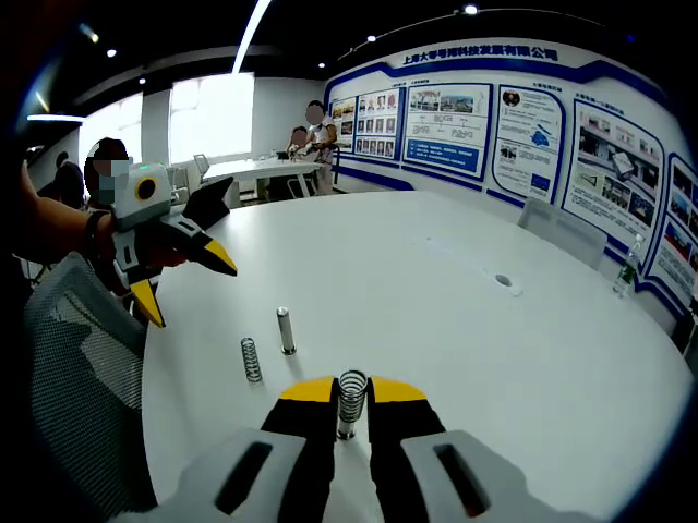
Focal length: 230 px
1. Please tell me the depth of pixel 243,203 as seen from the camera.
About 362.2 cm
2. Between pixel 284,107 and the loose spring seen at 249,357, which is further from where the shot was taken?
Pixel 284,107
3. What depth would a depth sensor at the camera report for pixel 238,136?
About 344.8 cm
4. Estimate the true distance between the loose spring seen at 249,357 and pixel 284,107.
About 492.2 cm
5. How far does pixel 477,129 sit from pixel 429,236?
About 203.1 cm
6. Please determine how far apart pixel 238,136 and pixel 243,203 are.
About 139.1 cm
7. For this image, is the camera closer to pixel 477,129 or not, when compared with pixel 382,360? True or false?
False
